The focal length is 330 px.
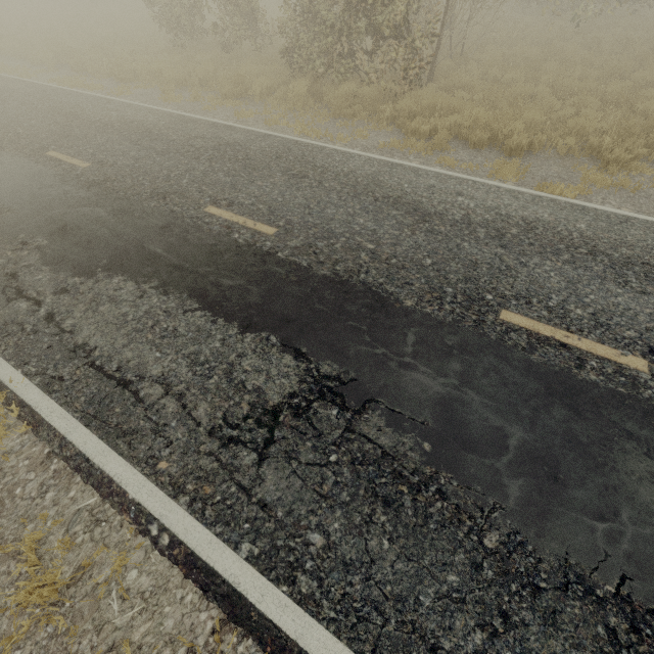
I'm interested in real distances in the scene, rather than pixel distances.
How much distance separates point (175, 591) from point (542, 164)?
944cm

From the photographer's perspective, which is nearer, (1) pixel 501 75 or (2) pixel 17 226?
(2) pixel 17 226

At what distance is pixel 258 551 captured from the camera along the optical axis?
2602 millimetres

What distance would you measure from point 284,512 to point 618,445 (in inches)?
120

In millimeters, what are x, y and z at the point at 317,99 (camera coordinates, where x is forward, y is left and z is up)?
(10508, 312, 7306)

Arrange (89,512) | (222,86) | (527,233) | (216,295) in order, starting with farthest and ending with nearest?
1. (222,86)
2. (527,233)
3. (216,295)
4. (89,512)

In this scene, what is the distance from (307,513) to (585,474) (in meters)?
2.41

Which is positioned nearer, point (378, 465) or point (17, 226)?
point (378, 465)

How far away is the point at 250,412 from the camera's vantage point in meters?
3.32

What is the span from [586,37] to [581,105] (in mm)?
10039

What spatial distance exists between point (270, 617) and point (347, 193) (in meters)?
5.92

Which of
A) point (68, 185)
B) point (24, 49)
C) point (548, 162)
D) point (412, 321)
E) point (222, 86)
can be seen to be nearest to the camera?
point (412, 321)

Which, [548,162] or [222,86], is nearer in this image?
[548,162]

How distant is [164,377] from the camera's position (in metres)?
3.61

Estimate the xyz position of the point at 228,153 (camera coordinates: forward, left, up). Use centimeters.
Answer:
(733, 221, 388)

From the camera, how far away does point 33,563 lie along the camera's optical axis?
8.62 feet

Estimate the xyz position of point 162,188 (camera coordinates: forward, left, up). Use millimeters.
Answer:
(6262, 3141, 2651)

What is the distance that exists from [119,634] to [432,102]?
11067 millimetres

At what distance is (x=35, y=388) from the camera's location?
11.9ft

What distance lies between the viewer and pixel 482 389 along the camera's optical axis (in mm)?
3363

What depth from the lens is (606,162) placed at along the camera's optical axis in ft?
22.8

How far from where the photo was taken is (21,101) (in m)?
10.2

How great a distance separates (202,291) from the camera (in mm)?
4418
